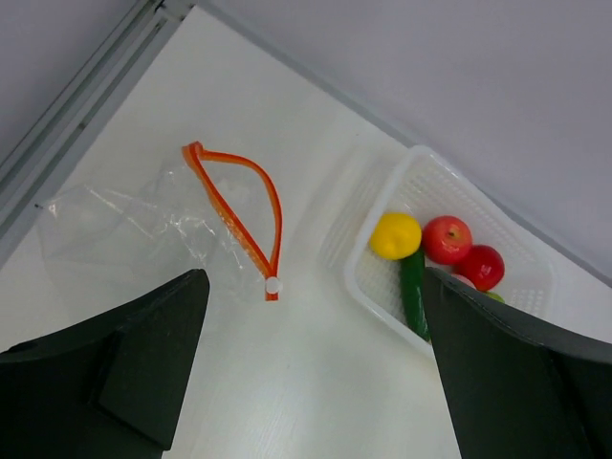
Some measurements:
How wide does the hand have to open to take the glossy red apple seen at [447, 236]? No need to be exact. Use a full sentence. Edge to edge, the glossy red apple seen at [447, 236] spans 75 millimeters.
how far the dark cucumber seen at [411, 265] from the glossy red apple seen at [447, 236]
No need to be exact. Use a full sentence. A straight line from the dark cucumber seen at [411, 265] to the glossy red apple seen at [447, 236] would be 71 millimeters long.
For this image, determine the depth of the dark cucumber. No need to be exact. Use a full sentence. As far as I can tell, the dark cucumber is 571 millimeters from the camera.
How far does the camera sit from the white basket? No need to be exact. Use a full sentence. Measured from the camera, the white basket is 606 millimeters away.
